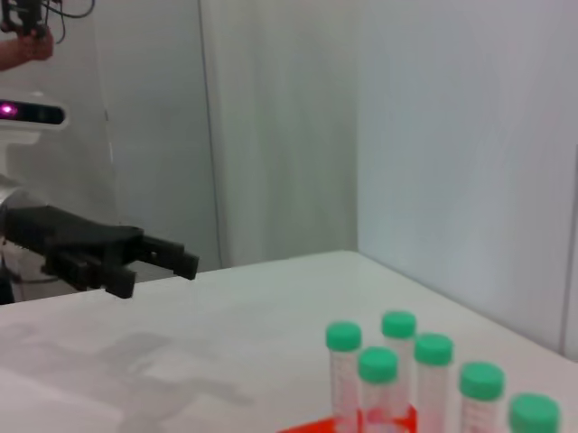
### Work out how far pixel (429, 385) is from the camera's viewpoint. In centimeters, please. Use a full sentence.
Seen from the camera, pixel (429, 385) lies at a depth of 33.5 centimeters.

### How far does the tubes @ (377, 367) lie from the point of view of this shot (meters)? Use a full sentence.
The distance between the lens and the tubes @ (377, 367) is 0.303 meters.

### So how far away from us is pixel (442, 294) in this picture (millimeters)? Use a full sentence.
From where the picture was taken, pixel (442, 294) is about 764 millimeters away.

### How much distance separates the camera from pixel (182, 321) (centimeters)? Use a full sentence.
The distance between the lens and pixel (182, 321) is 67.5 centimeters.

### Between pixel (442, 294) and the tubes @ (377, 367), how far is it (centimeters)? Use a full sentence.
The Euclidean distance from the tubes @ (377, 367) to pixel (442, 294) measures 48.8 centimeters.

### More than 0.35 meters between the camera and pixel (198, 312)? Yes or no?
Yes

